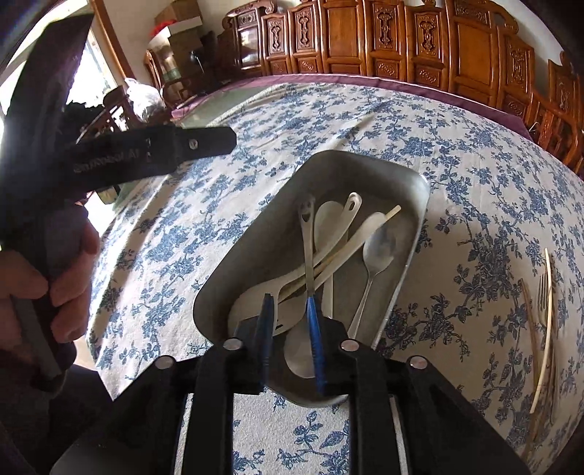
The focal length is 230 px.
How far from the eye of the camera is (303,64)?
1028mm

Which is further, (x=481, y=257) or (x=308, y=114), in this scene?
(x=308, y=114)

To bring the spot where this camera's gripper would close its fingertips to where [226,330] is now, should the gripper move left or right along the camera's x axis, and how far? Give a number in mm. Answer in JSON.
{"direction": "left", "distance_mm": 53}

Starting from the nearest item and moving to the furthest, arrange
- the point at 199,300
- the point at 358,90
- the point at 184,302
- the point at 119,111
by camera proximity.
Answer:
the point at 199,300 < the point at 184,302 < the point at 358,90 < the point at 119,111

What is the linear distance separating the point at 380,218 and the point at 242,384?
0.17 meters

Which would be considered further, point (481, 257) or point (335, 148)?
point (335, 148)

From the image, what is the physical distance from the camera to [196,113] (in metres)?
0.62

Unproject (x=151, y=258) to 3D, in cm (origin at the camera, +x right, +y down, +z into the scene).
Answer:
(-18.7, 1.6, 26.0)

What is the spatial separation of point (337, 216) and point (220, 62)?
1.90 m

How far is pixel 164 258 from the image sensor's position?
255mm

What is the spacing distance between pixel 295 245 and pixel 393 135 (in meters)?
0.26

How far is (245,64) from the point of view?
1.23 meters

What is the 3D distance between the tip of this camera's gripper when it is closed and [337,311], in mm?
62

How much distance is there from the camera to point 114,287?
0.810 ft

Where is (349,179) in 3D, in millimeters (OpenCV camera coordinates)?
(63, -72, 230)

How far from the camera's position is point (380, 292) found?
176mm

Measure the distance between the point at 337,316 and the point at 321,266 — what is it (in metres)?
0.04

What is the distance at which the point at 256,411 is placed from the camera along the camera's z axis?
5.56 inches

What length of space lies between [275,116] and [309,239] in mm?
354

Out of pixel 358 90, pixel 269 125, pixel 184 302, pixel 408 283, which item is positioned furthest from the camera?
pixel 358 90

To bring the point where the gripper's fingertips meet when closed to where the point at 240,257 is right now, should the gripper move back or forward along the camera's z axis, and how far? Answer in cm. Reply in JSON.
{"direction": "forward", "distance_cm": 4.6}

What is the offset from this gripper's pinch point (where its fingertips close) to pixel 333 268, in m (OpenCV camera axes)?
(0.035, -0.018, 0.057)

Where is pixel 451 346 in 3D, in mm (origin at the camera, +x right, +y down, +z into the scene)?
(131, 81, 135)

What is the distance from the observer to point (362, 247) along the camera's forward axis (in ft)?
0.66

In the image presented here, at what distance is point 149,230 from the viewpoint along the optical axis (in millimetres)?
296

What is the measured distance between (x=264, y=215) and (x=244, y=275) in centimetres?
5.2

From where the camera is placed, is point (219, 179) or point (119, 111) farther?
point (119, 111)
